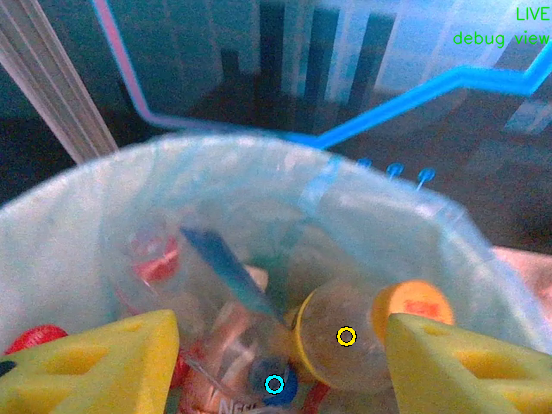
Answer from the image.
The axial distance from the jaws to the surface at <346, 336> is 64 mm.
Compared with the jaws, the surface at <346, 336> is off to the right.
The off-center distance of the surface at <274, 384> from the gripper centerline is 4 mm left.
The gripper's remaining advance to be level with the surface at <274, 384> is 76 mm.
